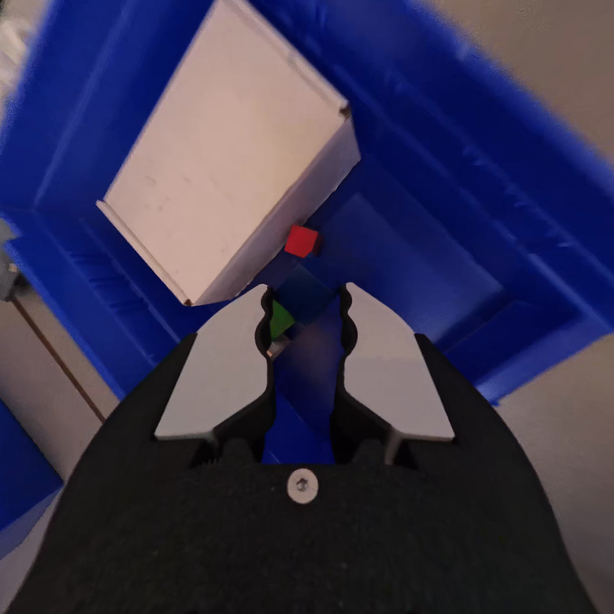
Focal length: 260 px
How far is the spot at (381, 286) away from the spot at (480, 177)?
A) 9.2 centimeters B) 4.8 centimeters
A)
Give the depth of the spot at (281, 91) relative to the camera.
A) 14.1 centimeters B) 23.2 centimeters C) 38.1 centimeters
A)
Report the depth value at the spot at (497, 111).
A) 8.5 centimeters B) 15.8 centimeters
A)
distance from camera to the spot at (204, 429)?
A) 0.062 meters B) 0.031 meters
A)
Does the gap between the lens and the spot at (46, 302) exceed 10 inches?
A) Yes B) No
B)
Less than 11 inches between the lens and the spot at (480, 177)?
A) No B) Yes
B)
